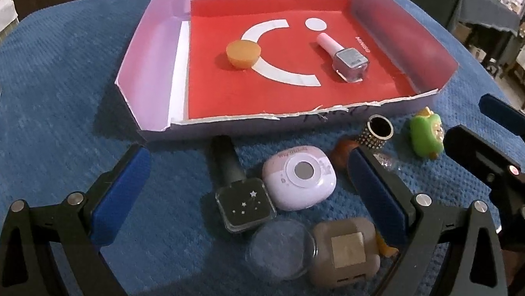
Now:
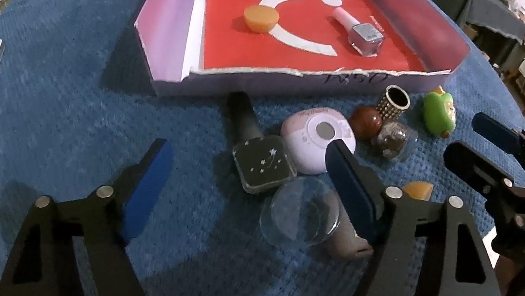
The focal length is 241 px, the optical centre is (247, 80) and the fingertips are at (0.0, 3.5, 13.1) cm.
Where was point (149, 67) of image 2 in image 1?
[134, 118]
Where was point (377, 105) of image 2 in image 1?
[360, 135]
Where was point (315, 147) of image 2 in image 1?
[294, 187]
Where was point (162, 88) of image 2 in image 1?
[149, 136]
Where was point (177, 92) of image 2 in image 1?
[164, 138]
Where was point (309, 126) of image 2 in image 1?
[287, 167]
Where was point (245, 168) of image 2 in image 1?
[228, 210]
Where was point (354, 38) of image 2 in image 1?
[338, 65]
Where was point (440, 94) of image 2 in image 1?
[427, 116]
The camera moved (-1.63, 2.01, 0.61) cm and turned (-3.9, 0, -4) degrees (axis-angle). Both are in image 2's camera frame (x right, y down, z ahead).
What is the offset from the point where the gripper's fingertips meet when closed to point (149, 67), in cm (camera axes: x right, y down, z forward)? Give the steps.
Same point in image 1: (134, 118)
Lens distortion: too large to triangulate
Depth by eye: about 15.6 cm
Right of the camera: about -6.8 cm
Down from the camera: about -0.9 cm
From the fingertips = (right, down, depth) - fingertips = (-6.8, -0.9, 15.6) - (0.0, 3.5, 13.1) = (-6.8, -4.4, 2.5) cm
Between the fingers? no
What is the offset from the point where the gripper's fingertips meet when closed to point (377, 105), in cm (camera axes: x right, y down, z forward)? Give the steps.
Same point in image 1: (360, 135)
Lens distortion: too large to triangulate
Depth by eye: about 17.8 cm
Right of the camera: about 10.8 cm
Down from the camera: about 2.1 cm
From the fingertips = (right, down, depth) - fingertips = (10.8, 2.1, 17.8) - (0.0, 3.5, 13.1) = (10.8, -1.4, 4.7) cm
Between the fingers? no
